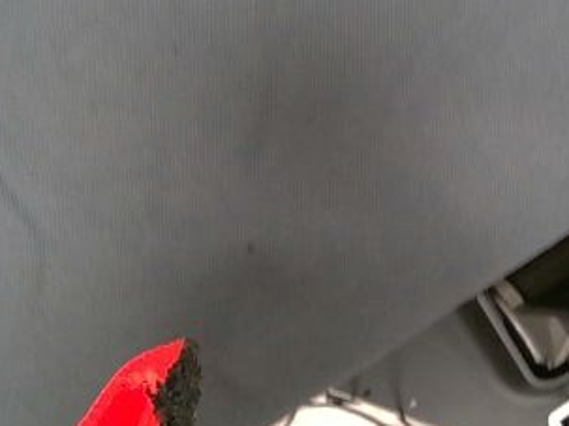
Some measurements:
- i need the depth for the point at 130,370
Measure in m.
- Maybe 0.086 metres.
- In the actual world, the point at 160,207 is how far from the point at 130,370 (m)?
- About 0.068 metres, straight-line.
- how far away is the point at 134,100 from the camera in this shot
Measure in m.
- Around 0.144 metres.
